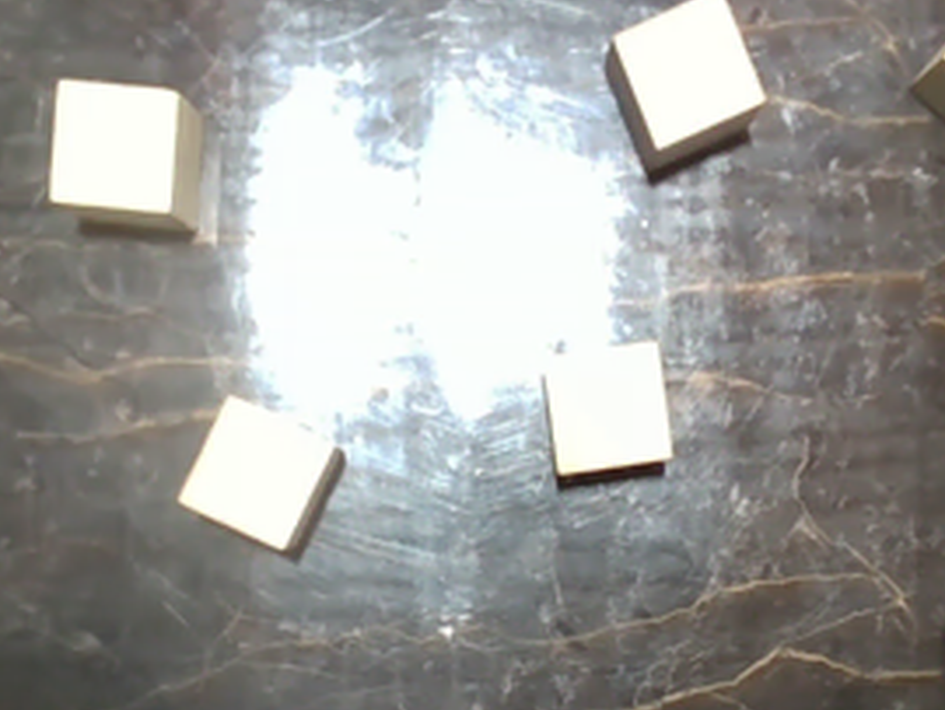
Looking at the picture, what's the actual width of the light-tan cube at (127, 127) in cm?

3.7 centimetres

